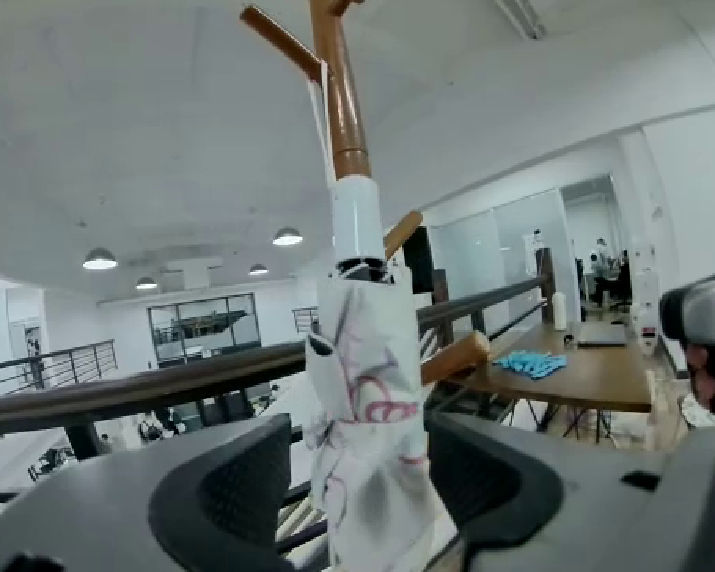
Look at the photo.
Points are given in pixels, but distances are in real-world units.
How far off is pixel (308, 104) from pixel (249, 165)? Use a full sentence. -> The actual distance between pixel (249, 165) and pixel (308, 104) is close to 137.4 centimetres.
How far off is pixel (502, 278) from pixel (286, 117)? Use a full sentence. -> The actual distance between pixel (286, 117) and pixel (502, 278) is close to 454.9 centimetres.
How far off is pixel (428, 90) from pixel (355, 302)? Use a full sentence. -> The actual distance between pixel (355, 302) and pixel (428, 90) is close to 388.7 centimetres.
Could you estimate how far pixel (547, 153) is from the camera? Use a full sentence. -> The distance between the lens and pixel (547, 153) is 195.4 centimetres.
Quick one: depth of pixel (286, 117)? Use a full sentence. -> In this image, the depth of pixel (286, 117) is roughly 275.5 centimetres.
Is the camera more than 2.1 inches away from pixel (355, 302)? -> Yes.
